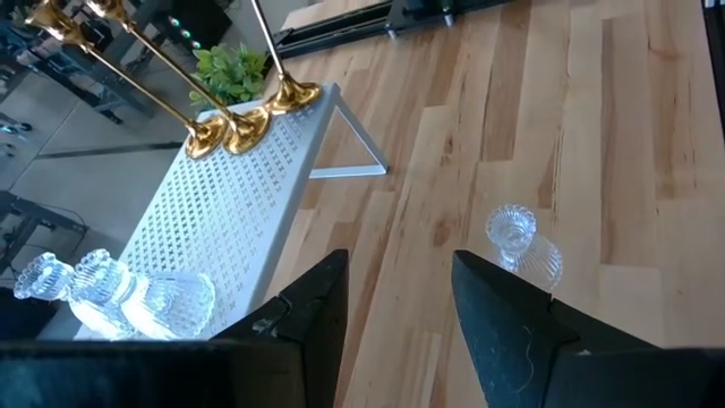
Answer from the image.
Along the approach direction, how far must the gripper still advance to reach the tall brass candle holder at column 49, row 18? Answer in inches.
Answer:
10.2
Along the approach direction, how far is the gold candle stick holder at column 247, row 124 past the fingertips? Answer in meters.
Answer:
0.329
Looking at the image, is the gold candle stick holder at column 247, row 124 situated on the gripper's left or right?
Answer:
left
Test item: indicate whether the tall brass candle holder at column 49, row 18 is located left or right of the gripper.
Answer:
left
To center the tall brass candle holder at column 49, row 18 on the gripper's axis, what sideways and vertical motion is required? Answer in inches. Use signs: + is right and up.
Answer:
-11.3, 4.0
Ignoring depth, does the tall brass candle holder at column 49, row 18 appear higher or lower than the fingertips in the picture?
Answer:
higher
